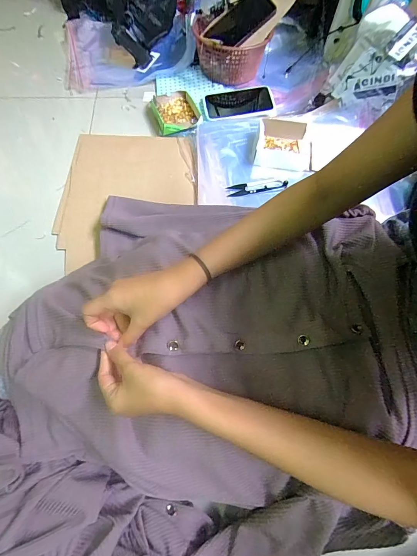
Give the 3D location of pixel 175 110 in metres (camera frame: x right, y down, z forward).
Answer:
(-0.080, -0.408, 0.731)

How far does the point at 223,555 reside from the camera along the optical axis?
333 mm

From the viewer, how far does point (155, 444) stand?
332 millimetres

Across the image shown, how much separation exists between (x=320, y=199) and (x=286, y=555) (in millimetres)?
407

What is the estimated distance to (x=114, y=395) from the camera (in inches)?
12.07

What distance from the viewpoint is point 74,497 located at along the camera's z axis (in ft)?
1.159

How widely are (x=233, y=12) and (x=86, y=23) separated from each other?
43.7 centimetres

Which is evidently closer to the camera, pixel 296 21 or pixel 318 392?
pixel 318 392

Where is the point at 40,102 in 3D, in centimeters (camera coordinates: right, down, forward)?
(-40.8, -42.6, 72.9)

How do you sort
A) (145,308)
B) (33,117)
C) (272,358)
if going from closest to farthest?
(145,308)
(272,358)
(33,117)

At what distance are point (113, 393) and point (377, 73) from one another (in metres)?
0.736

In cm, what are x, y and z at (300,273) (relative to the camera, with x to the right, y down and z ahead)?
(11.9, -0.5, 38.7)

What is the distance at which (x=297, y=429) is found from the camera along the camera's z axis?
0.859ft

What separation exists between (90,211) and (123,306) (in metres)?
0.365

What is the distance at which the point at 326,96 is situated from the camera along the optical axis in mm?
675

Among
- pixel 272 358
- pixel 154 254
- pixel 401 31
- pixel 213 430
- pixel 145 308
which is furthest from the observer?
pixel 401 31

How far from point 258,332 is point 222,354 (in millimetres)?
51

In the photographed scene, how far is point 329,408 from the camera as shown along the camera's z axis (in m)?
0.329

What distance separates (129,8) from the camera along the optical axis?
2.388 ft

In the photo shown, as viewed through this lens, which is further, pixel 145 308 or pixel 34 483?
pixel 34 483

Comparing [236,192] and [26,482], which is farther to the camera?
[236,192]

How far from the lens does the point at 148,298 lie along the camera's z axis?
0.320 meters

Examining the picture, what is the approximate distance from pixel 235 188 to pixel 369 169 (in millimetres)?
318
